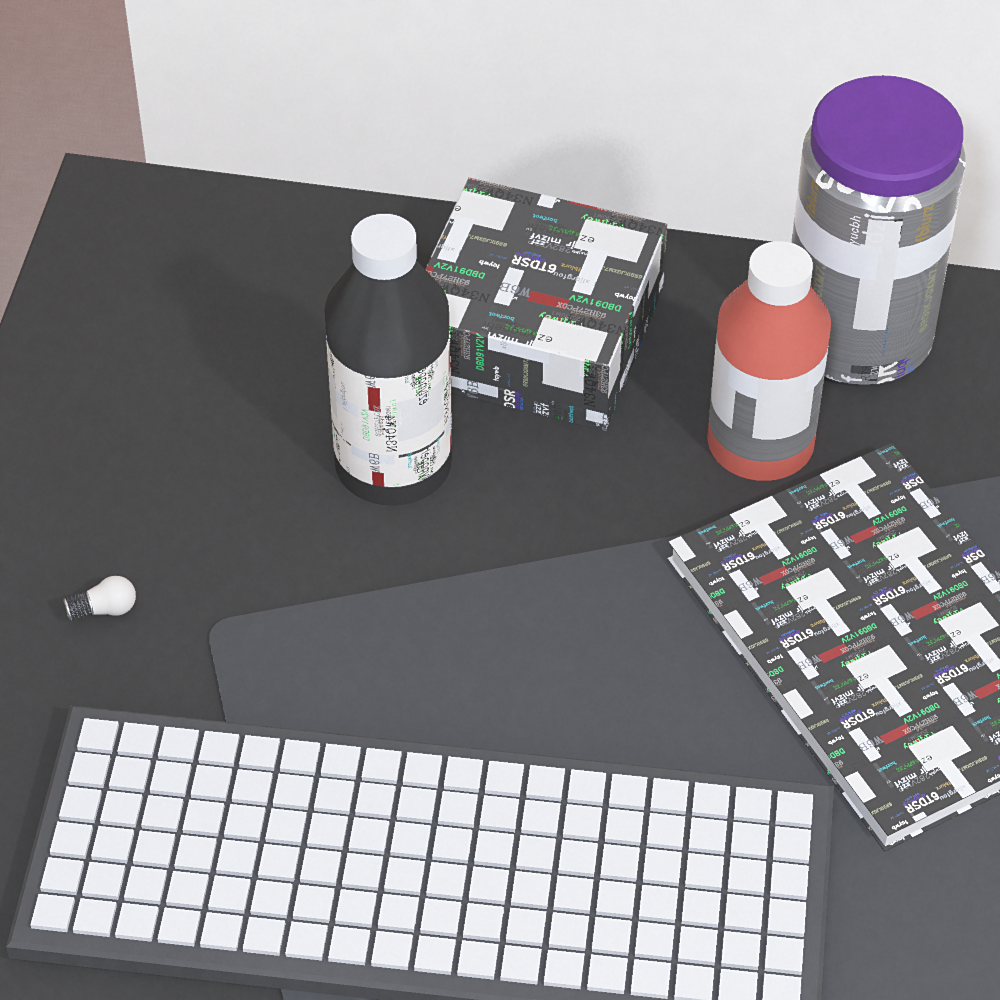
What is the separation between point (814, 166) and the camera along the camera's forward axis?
138.4cm

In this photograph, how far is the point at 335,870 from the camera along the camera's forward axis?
126.8 cm

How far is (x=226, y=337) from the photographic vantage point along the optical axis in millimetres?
1495

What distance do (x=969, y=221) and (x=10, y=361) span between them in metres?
0.60

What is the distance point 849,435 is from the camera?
1453 millimetres

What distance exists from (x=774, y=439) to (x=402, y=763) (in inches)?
10.13

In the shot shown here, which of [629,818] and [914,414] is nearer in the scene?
[629,818]

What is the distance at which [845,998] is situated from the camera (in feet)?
4.09

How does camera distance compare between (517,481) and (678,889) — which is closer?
(678,889)

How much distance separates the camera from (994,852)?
1295 millimetres

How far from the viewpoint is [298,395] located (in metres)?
1.47

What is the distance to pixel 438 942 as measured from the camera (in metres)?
1.25

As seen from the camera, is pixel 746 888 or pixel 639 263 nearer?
pixel 746 888

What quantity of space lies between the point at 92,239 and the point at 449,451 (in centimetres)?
25.5

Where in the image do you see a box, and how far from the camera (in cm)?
[546,299], 144.3 cm

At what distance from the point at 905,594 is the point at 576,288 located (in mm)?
233

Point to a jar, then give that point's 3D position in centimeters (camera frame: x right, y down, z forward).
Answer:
(879, 220), at (18.4, -13.5, 137.3)

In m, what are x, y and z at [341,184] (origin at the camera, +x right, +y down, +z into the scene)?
(-0.100, -0.200, 1.795)

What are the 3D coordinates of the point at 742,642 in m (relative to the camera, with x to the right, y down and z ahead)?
(0.116, 0.068, 1.357)
